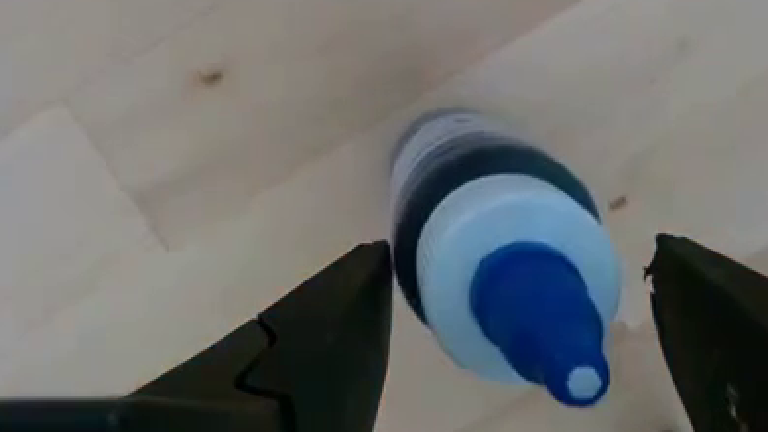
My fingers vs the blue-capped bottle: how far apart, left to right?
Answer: left: 4 mm
